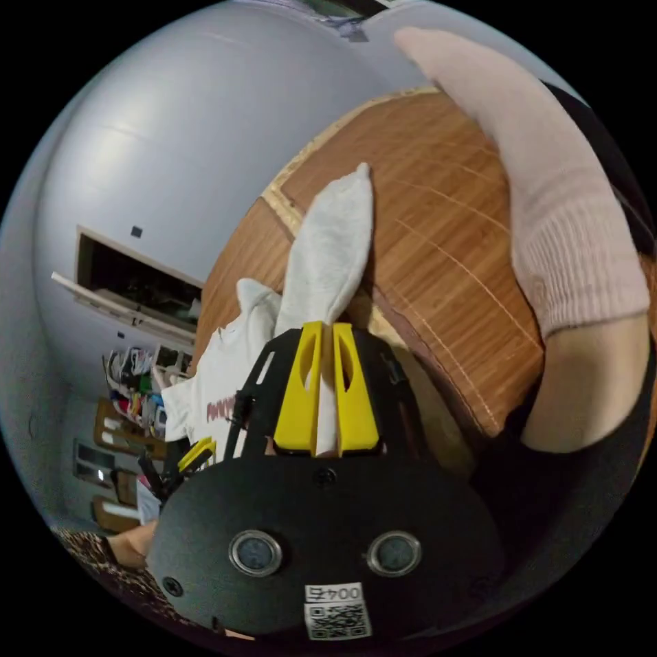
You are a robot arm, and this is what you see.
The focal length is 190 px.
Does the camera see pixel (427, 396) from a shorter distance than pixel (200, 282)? yep
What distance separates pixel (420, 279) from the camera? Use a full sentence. From the viewpoint of this photo, pixel (420, 279) is 7.3 in away.
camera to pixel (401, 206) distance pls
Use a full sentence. The camera sees pixel (401, 206) at a depth of 8.9 in.
